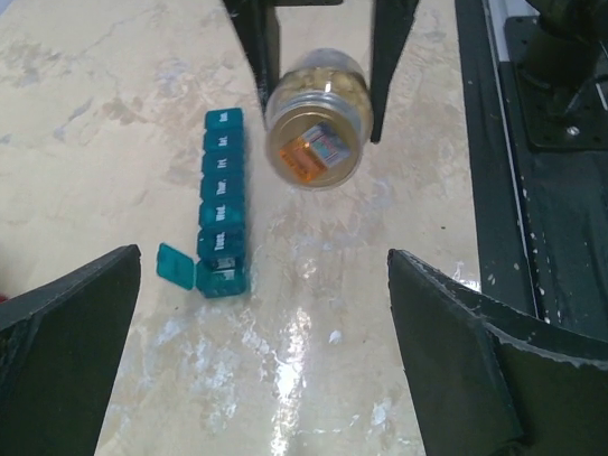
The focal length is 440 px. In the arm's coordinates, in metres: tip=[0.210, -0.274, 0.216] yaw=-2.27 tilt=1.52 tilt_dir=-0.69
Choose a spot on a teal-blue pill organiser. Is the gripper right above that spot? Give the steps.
Teal-blue pill organiser: pixel (222, 199)
Spot straight below the gripper: (326, 403)
Offset right in the picture ≈ -0.079 m
Offset up in the picture ≈ 0.164 m
Picture right, in the arm's axes = (cos(yaw), sin(yaw)) = (cos(-2.27), sin(-2.27)) = (-0.644, -0.765)
Picture up, in the arm's axes = (-sin(yaw), cos(yaw)) = (0.765, -0.644)
Move = offset right · picture right + offset up · picture up = -0.079 · (-0.644, -0.765) + 0.164 · (0.765, -0.644) = (0.176, -0.045) m
Target = tip + move = (0.210, -0.274) + (0.176, -0.045) = (0.386, -0.319) m
Length of the move = √(0.176² + (-0.045)²) = 0.182 m
Lined up (within 0.02 m)? 0.182 ≥ 0.02, so no
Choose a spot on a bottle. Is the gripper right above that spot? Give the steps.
Bottle: pixel (319, 132)
Spot straight below the gripper: (326, 403)
Offset right in the picture ≈ 0.023 m
Offset up in the picture ≈ 0.052 m
Picture right, in the arm's axes = (cos(yaw), sin(yaw)) = (cos(-2.27), sin(-2.27)) = (-0.644, -0.765)
Picture up, in the arm's axes = (-sin(yaw), cos(yaw)) = (0.765, -0.644)
Move = offset right · picture right + offset up · picture up = 0.023 · (-0.644, -0.765) + 0.052 · (0.765, -0.644) = (0.025, -0.051) m
Target = tip + move = (0.210, -0.274) + (0.025, -0.051) = (0.235, -0.325) m
Length of the move = √(0.025² + (-0.051)²) = 0.057 m
Lined up (within 0.02 m)? 0.057 ≥ 0.02, so no
